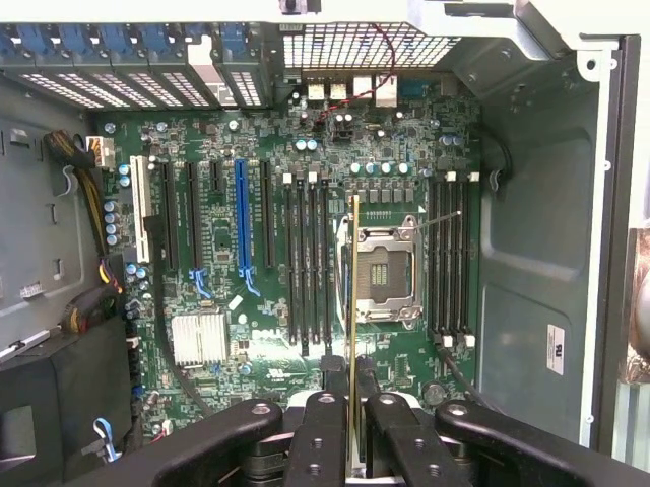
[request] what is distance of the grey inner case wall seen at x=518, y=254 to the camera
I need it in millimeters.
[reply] 309
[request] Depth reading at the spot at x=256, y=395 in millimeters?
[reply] 364
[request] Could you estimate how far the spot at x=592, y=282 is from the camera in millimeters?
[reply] 214
